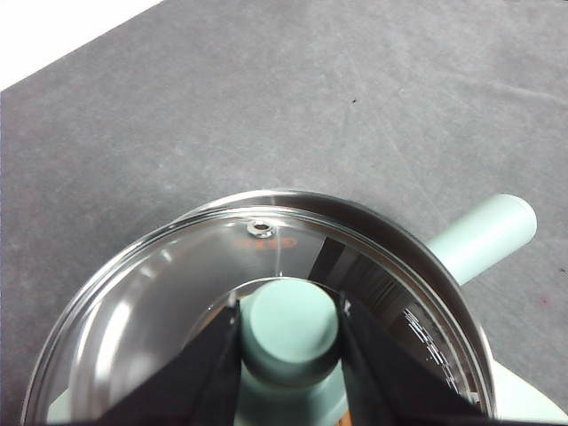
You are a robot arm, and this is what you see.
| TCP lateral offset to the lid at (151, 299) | Left 0.058 m. |
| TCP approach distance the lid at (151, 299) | 0.037 m. |
